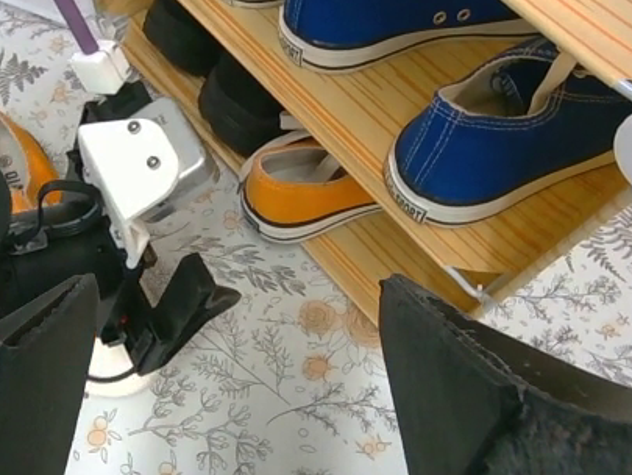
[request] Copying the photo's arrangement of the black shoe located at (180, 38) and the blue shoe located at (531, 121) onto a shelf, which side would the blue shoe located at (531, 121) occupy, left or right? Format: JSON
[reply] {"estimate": "right"}
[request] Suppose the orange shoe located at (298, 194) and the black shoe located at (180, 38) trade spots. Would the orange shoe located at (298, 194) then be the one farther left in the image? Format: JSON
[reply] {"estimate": "yes"}
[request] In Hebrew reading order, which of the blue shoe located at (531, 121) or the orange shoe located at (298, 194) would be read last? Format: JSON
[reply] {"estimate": "the orange shoe"}
